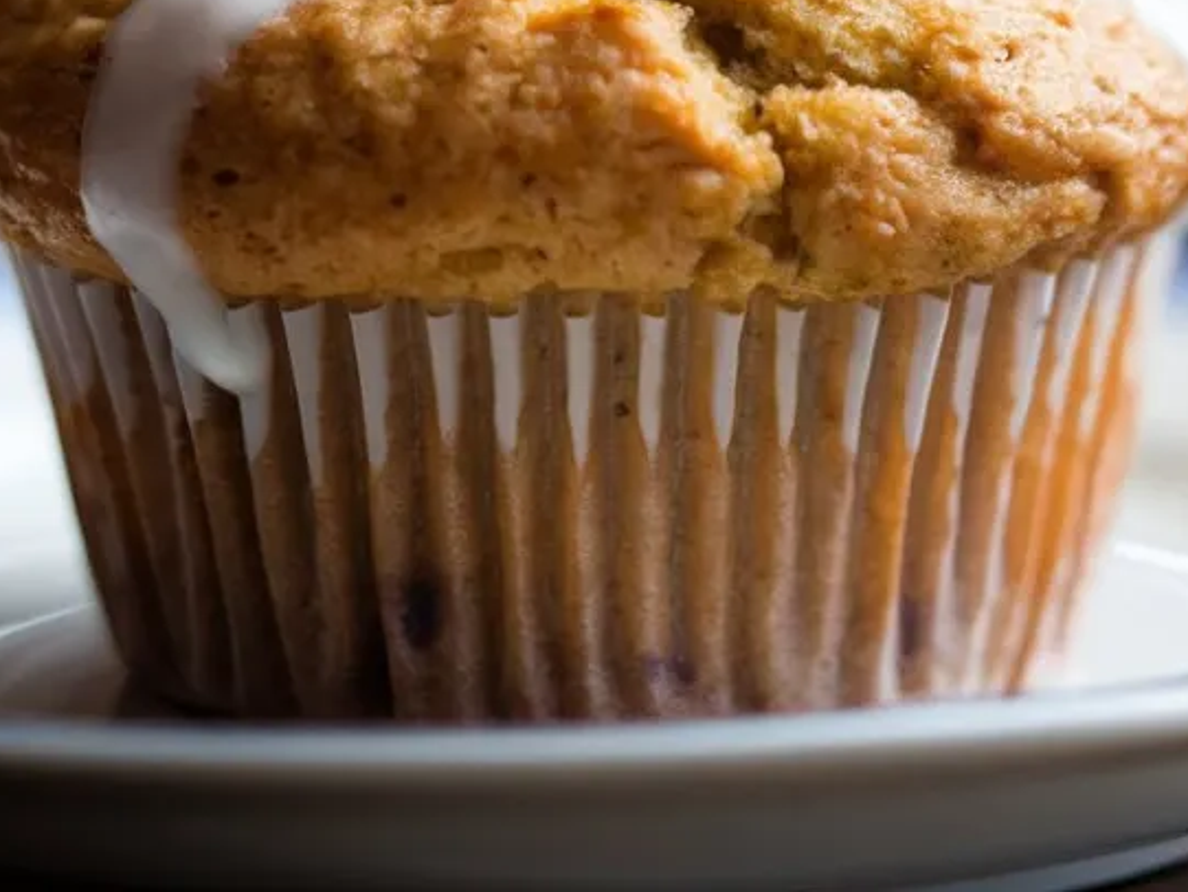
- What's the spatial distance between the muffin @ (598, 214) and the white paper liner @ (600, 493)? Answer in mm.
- Close to 22 mm.
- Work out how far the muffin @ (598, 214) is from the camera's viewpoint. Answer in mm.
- The depth is 312 mm.
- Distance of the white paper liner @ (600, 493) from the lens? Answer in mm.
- Approximately 327 mm.
